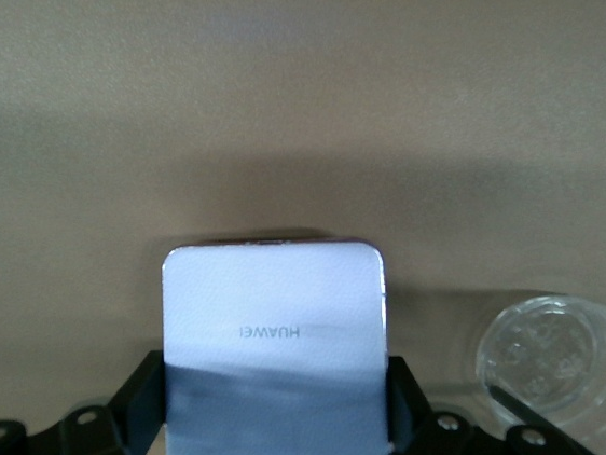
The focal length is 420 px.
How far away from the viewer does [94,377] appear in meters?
0.17

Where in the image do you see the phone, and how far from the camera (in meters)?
(275, 334), 0.137 meters

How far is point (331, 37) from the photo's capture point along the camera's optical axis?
14.5 centimetres

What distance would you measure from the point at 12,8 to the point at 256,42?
3.19 inches

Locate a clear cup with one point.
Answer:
(565,357)

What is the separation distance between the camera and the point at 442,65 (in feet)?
0.49

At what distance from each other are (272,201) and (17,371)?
11.9cm

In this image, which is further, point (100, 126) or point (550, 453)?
point (100, 126)

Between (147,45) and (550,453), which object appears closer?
(550,453)

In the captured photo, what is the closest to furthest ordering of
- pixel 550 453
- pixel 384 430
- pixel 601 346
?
pixel 550 453, pixel 384 430, pixel 601 346

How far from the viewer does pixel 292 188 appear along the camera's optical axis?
15.6 centimetres

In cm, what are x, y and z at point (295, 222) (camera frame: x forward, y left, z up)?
(15.9, 0.3, 0.2)

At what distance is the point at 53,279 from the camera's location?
157mm

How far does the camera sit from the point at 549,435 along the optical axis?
0.326 ft

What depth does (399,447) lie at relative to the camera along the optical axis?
12.6 cm

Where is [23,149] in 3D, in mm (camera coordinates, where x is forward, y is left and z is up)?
(146, 99, 28)

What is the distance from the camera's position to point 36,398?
0.17 m

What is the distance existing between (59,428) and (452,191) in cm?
14.6
